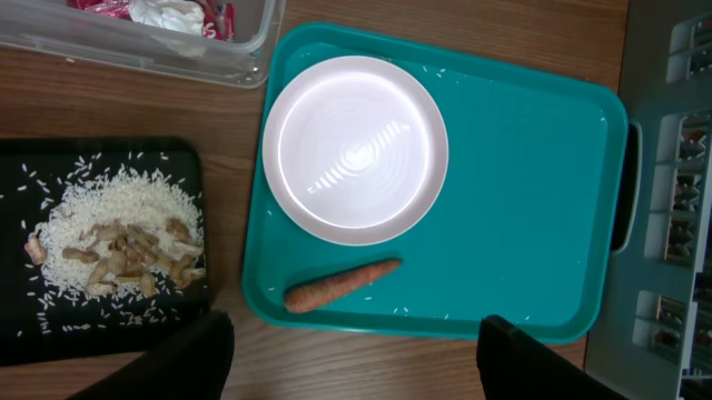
Prompt: Please report the left/right offset of the carrot at [313, 295] from the gripper.
Response: Left by 4.3 centimetres.

Prompt: Lateral offset, tool tip to the black tray at [48, 156]?
Response: Left by 27.8 centimetres.

Prompt: What is the forward (approach-axis) distance from the jaw tips to the carrot at [313, 295]?
Response: 20.9 centimetres.

Prompt: how much further does the gripper need to advance to be level with the black tray at [48, 156]
Response: 23.5 centimetres.

